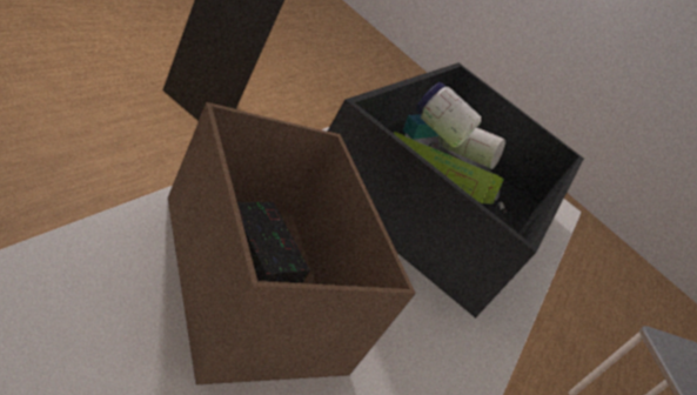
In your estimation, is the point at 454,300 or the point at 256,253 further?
the point at 454,300

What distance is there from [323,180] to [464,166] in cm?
30.2

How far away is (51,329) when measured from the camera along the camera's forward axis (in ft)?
2.01

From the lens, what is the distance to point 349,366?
0.72 meters

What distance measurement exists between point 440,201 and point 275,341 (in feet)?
1.32

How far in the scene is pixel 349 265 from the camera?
76.6cm

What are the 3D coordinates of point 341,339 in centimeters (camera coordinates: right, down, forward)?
(-0.8, 16.7, 66.7)

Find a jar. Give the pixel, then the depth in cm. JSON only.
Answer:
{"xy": [448, 114], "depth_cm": 110.9}

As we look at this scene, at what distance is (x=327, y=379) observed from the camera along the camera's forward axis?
28.35 inches

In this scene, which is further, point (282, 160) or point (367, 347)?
point (282, 160)

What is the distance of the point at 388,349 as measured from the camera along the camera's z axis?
80.7 cm

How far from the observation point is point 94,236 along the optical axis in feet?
2.38

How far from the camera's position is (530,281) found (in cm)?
113.5

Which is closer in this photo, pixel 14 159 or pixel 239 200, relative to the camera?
pixel 239 200

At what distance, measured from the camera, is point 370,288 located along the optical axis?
62.0 centimetres

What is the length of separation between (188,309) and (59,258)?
0.507 feet

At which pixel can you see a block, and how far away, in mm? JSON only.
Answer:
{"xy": [417, 128], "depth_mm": 1159}

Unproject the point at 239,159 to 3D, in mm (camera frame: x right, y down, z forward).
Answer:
(-153, -54, 817)

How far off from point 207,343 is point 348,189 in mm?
284
